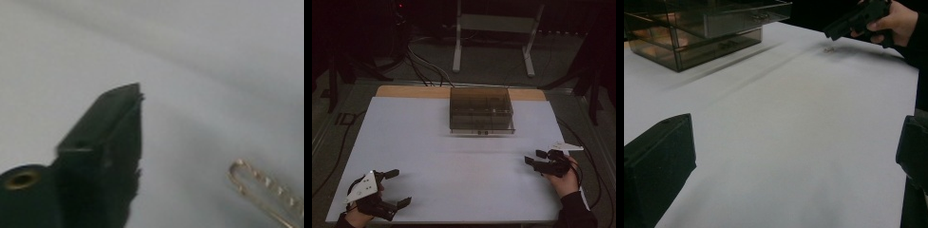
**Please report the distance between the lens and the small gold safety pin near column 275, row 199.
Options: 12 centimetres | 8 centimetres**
12 centimetres

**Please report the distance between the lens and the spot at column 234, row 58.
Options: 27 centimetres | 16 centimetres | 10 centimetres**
16 centimetres

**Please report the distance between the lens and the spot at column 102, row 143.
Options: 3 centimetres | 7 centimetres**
7 centimetres

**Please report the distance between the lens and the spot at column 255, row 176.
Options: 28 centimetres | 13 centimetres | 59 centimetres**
13 centimetres

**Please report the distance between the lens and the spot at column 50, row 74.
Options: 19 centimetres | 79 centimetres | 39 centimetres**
19 centimetres

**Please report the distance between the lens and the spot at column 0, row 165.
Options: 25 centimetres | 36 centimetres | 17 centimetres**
17 centimetres

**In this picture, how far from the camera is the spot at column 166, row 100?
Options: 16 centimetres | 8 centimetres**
16 centimetres

